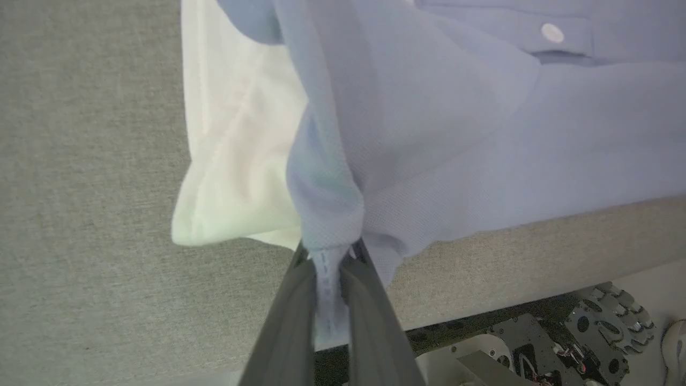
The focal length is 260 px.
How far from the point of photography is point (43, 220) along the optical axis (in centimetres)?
11.3

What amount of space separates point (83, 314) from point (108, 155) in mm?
76

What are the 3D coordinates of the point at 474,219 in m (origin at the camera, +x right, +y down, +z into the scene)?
(0.077, 0.019, 0.151)

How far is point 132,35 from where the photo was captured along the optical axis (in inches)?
4.50

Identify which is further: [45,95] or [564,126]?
[564,126]

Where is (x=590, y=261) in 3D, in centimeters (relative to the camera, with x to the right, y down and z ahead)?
(16.9, 5.1, 17.1)

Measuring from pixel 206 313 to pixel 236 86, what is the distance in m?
0.111

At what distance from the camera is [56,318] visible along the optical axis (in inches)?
4.59

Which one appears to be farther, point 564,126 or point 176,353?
point 564,126

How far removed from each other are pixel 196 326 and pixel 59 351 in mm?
69

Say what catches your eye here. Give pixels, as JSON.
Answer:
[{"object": "white collar", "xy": [230, 161]}]

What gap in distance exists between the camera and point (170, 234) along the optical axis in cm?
12.2

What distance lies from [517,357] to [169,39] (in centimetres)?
57.4

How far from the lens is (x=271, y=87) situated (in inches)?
4.91

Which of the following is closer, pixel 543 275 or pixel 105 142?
pixel 105 142

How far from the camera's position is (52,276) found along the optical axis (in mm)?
114

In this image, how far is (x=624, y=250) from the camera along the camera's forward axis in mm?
173

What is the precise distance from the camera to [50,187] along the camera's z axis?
0.369ft
